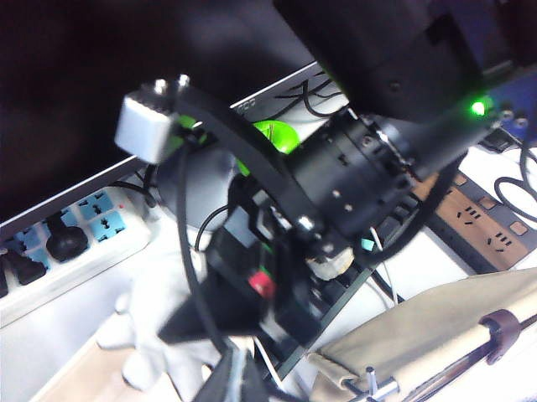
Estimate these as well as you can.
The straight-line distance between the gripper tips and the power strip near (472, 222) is 40.8 centimeters.
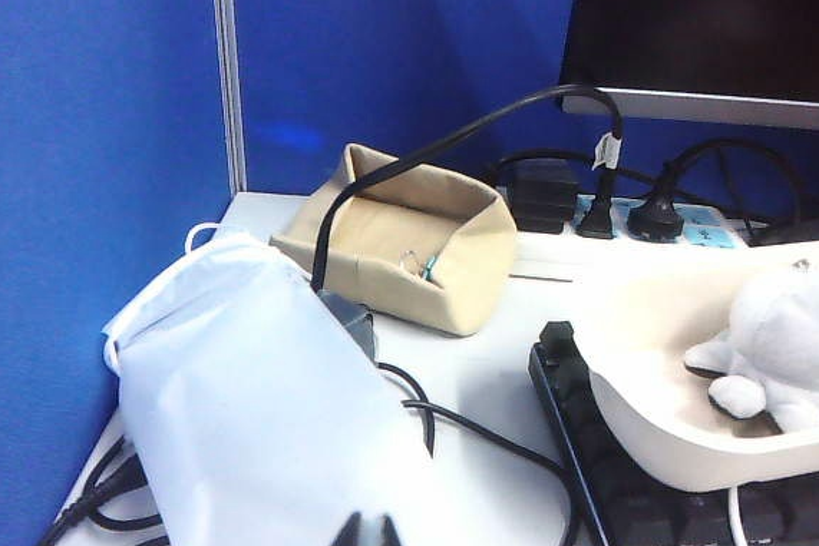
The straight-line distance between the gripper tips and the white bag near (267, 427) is 16.2 centimeters.
